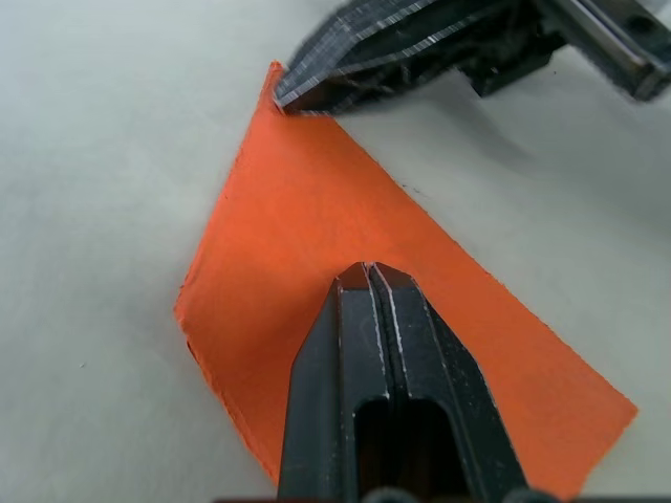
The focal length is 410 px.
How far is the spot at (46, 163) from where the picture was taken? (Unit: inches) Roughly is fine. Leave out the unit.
4
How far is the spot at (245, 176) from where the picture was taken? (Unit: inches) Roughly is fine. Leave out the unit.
4
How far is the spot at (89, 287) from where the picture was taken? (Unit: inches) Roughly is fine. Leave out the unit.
4
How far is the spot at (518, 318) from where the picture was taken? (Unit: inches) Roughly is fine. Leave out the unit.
4
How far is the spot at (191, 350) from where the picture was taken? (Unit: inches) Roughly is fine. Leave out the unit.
4
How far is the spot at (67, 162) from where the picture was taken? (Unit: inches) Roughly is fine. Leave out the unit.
4
